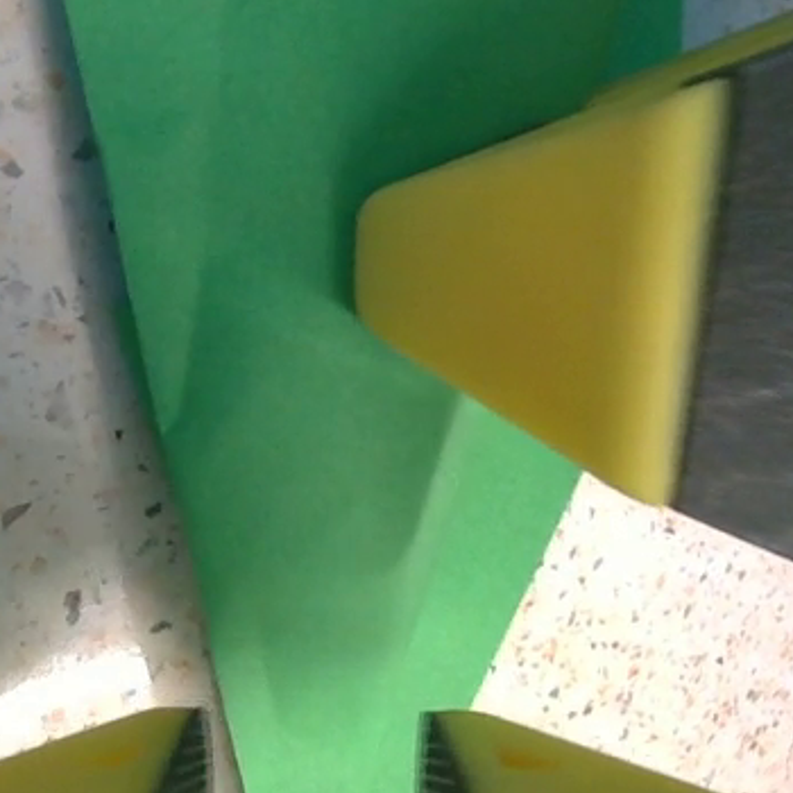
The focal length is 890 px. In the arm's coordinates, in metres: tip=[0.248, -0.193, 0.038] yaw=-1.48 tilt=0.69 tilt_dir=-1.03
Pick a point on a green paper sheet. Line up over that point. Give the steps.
Green paper sheet: pixel (293, 50)
Where the gripper would land: (178, 652)
Error right in the picture ≈ 0.014 m
Error up in the picture ≈ 0.076 m
Picture right, in the arm's axes = (cos(yaw), sin(yaw)) = (cos(-1.48), sin(-1.48)) = (0.091, -0.996)
Picture up, in the arm's axes = (-sin(yaw), cos(yaw)) = (0.996, 0.091)
Move = error right × picture right + error up × picture up = 0.014 × (0.091, -0.996) + 0.076 × (0.996, 0.091) = (0.077, -0.007) m
Target = tip + move = (0.248, -0.193) + (0.077, -0.007) = (0.325, -0.200) m
Distance to move = √(0.077² + (-0.007)²) = 0.077 m
Lined up before the move (within 0.02 m)? 0.077 ≥ 0.02, so no
